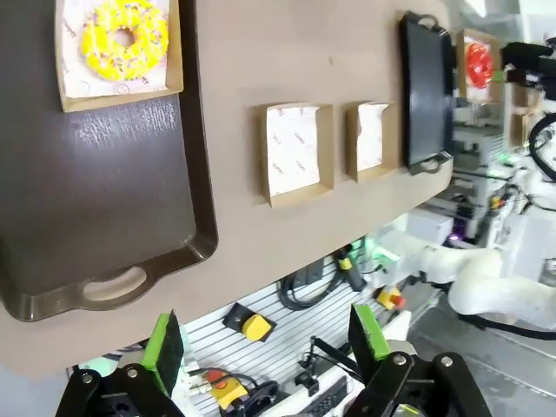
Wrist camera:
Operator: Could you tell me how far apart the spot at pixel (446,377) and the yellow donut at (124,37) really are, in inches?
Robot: 14.1in.
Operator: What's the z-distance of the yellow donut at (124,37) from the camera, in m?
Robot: 0.260m.
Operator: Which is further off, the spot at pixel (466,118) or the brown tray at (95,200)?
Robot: The spot at pixel (466,118).
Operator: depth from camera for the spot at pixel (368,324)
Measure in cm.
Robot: 11.7cm.
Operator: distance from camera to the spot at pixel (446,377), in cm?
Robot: 7.8cm.
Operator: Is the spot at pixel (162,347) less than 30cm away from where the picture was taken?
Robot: Yes.
